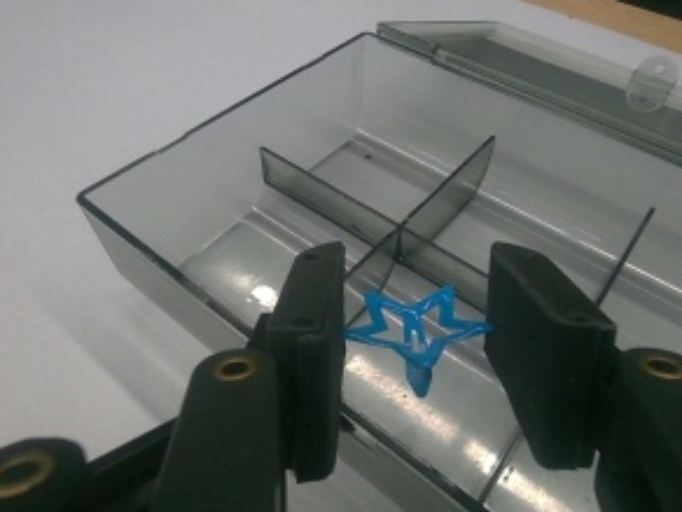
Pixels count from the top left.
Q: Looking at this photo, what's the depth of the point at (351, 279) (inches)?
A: 5.5 inches
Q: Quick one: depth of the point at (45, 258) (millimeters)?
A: 180 millimeters
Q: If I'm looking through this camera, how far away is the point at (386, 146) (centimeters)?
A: 21.6 centimeters
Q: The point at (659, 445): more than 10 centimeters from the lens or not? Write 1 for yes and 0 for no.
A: 0
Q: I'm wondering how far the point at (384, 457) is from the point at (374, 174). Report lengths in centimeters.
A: 13.2 centimeters
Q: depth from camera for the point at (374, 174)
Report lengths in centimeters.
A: 20.8 centimeters
